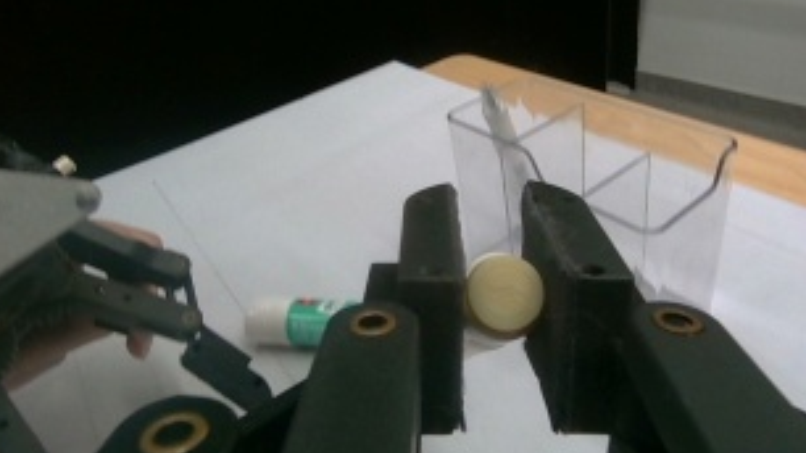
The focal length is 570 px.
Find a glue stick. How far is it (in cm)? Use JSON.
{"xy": [285, 319], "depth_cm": 30.3}
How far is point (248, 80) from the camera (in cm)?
108.8
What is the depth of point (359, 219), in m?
0.41
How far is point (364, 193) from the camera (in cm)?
44.2
